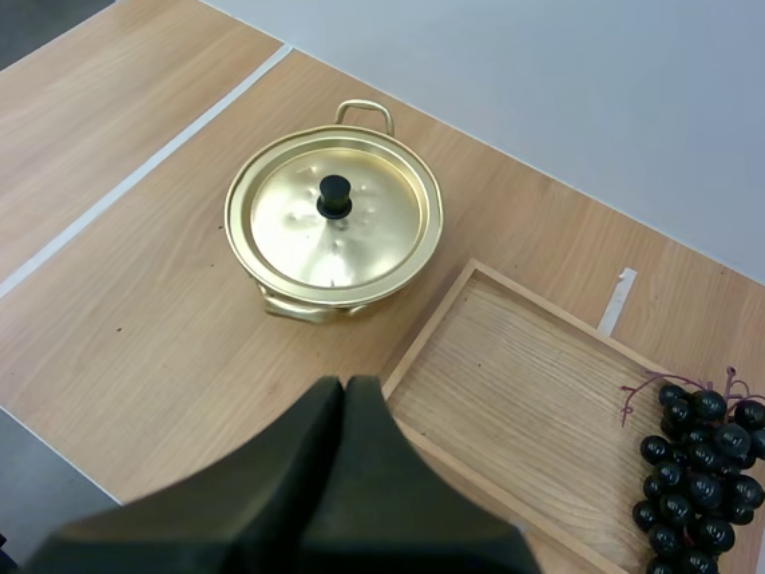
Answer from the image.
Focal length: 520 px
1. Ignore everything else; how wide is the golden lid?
166 millimeters
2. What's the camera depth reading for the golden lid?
392 millimeters
